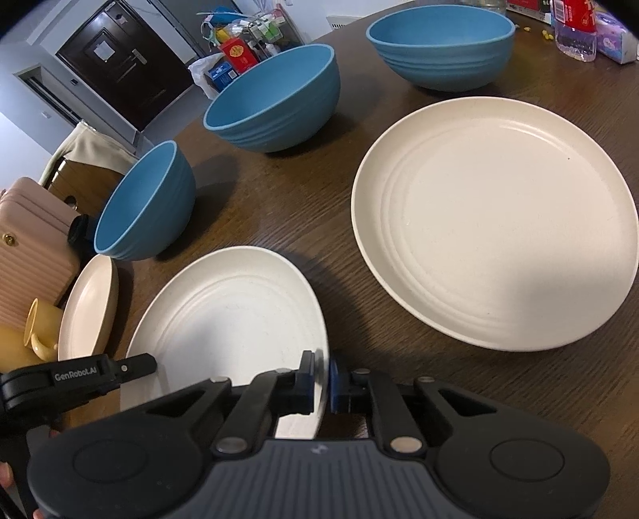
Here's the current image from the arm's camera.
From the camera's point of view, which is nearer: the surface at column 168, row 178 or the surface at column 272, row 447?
The surface at column 272, row 447.
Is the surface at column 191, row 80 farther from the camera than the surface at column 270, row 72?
Yep.
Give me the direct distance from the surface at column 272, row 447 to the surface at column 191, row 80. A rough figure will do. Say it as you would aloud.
One hundred ninety-four inches.
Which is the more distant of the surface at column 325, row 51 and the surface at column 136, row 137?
The surface at column 136, row 137.
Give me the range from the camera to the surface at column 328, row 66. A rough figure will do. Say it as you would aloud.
Eight inches.
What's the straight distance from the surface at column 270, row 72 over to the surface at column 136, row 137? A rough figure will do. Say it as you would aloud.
One hundred eighty-two inches.
